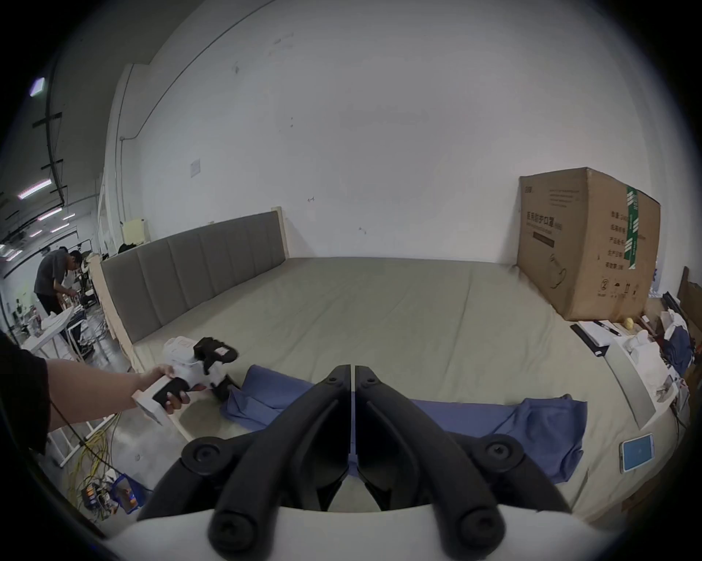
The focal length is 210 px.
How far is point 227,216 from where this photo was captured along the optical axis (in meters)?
1.591

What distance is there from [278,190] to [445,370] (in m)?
1.447

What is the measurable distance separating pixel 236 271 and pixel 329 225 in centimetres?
63.6

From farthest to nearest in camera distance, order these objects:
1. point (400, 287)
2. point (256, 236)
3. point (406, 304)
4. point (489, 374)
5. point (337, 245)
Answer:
1. point (337, 245)
2. point (256, 236)
3. point (400, 287)
4. point (406, 304)
5. point (489, 374)

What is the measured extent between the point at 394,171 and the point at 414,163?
11.8 cm

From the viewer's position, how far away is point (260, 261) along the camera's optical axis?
1209 millimetres

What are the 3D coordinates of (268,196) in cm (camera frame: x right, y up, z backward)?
(-60.0, 61.9, -137.4)

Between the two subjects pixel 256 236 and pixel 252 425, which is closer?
pixel 252 425

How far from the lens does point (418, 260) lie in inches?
44.47

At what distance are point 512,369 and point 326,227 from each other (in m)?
1.224

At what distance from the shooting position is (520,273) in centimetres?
82.4

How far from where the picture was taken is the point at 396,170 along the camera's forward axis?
102.7 cm

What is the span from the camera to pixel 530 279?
0.745m

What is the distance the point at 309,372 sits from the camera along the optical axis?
427mm

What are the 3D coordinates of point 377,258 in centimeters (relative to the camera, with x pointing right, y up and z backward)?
(16.0, 13.8, -124.1)

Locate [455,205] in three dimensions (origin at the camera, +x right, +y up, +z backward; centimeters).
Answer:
(56.4, 40.8, -98.7)

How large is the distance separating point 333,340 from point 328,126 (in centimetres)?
121.9

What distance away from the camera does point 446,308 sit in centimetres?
61.7

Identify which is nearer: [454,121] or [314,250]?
[454,121]

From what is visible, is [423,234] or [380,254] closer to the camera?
[423,234]

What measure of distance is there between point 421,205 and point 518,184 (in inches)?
22.84

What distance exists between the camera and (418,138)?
3.004 feet

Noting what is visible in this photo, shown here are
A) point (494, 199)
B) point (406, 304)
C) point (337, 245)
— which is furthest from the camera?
point (337, 245)
